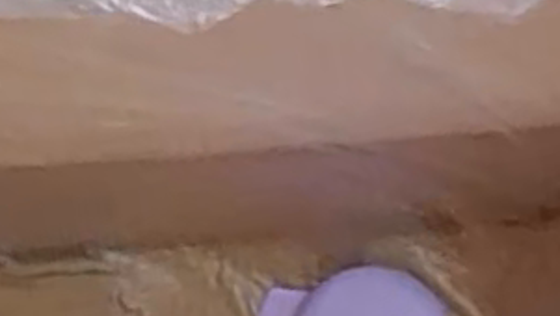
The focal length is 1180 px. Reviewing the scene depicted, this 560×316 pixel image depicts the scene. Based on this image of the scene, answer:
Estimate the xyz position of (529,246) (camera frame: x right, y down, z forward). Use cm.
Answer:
(13.1, 4.7, 61.1)

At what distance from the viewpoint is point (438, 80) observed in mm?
430

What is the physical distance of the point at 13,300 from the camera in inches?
25.70

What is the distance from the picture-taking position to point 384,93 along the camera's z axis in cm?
43.9

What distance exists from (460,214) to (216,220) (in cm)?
12.9

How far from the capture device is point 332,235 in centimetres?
63.3

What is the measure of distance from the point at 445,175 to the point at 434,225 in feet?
0.181

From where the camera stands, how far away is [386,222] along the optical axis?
623 millimetres

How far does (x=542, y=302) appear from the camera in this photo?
23.80 inches

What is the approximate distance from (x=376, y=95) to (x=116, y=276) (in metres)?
0.257

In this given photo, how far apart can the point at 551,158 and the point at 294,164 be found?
0.126 metres

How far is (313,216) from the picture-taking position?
24.52 inches

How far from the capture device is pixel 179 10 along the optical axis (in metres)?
0.304

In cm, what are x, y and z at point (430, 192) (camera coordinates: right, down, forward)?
(7.6, 1.7, 59.1)

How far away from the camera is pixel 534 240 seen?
61.2 centimetres

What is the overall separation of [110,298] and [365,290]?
13.8 centimetres

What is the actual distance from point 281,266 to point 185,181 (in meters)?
0.076

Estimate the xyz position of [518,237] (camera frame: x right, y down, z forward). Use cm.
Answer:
(12.5, 4.2, 61.1)
